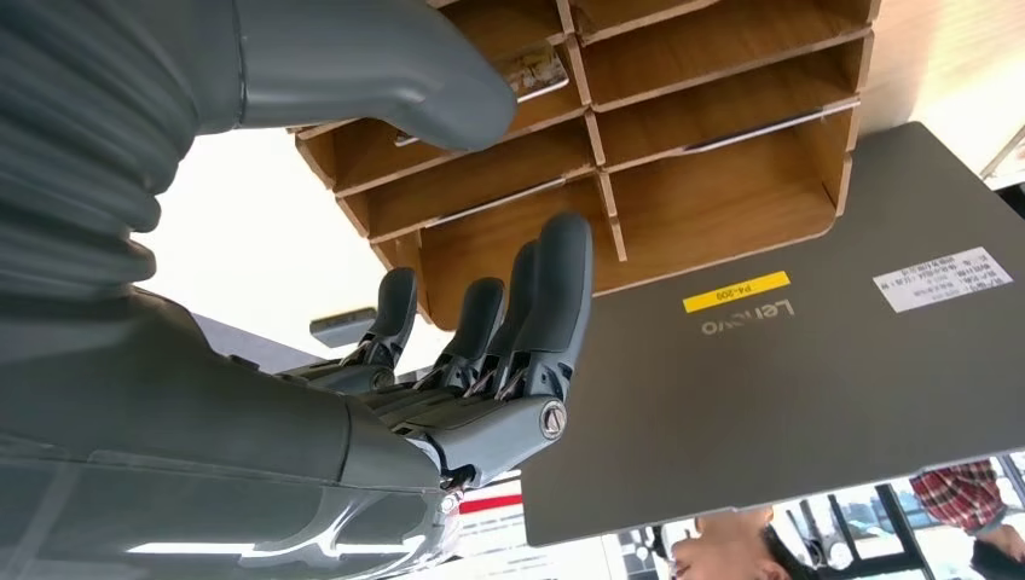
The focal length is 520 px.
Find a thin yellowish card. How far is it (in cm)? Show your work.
Position in the image: (774, 280)
Edges: (683, 306), (787, 277)
Size in pixels = √((787 - 683)² + (306 - 277)²) = 108 px
Actual size ≈ 7.4 cm
Depth = focal length · actual size / size in pixels = 520 · 7.4 / 108 = 35.6 cm
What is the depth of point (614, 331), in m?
0.397
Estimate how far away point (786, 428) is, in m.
0.313
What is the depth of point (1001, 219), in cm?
33.4
